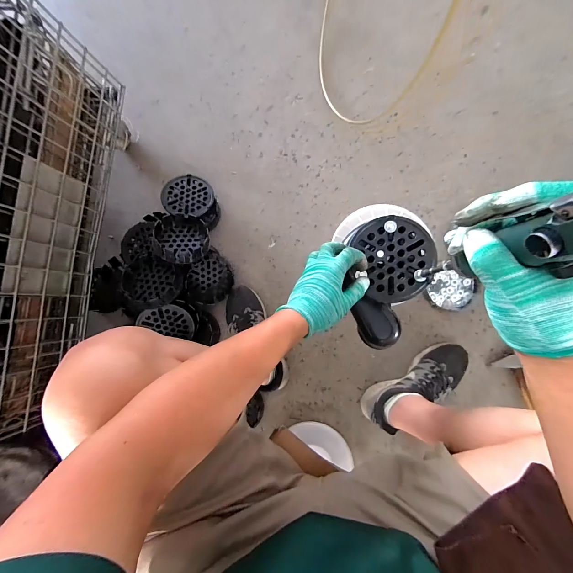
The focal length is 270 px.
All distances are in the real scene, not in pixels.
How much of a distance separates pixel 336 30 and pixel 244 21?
0.27m

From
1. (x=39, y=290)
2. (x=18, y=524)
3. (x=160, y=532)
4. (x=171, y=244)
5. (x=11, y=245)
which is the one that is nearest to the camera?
(x=18, y=524)

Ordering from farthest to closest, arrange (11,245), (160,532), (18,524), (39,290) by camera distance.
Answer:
(39,290) → (11,245) → (160,532) → (18,524)

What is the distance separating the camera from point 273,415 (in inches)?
28.27

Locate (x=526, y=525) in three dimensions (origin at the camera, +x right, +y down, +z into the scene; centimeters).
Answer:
(24.8, 24.7, 27.5)

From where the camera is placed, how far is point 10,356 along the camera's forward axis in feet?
1.60

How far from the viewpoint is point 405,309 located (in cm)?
70.1

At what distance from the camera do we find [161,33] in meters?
0.77

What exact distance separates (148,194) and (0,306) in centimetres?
45.9

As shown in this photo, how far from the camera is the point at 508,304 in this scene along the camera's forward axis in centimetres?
21.0

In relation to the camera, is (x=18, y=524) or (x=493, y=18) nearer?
(x=18, y=524)

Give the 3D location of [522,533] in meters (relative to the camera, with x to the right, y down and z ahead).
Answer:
(0.243, 0.254, 0.274)

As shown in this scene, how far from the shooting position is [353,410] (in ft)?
2.33

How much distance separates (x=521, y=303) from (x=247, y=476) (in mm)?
363

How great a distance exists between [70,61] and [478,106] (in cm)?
95.3

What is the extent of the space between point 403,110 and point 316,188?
307 mm

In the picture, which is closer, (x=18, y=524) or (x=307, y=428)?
(x=18, y=524)

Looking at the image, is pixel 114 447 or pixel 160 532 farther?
pixel 160 532

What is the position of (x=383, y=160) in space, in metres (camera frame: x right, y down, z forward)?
(0.264, -0.344, 0.724)

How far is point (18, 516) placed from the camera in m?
0.17

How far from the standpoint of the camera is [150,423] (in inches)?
8.48

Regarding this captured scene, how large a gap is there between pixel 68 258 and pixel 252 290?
408mm

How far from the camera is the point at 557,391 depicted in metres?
0.22
